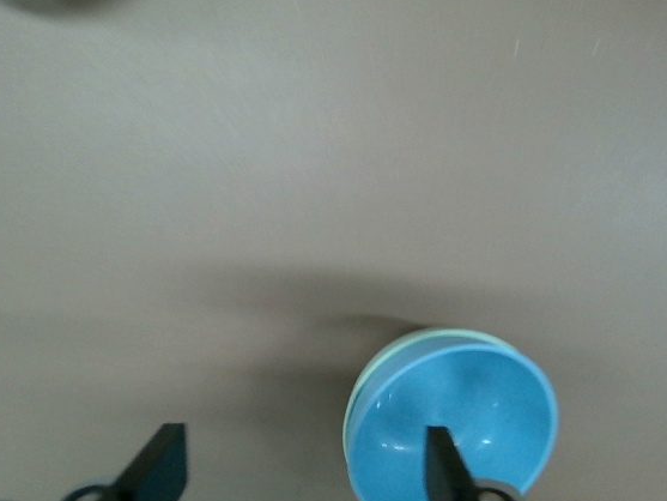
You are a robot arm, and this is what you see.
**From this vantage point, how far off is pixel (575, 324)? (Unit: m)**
0.343 metres

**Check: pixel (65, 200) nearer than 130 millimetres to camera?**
no

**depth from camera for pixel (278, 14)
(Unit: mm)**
300 millimetres

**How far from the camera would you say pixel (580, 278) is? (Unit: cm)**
33.9 centimetres

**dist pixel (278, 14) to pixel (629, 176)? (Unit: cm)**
26.8 centimetres

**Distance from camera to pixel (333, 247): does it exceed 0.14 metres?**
yes

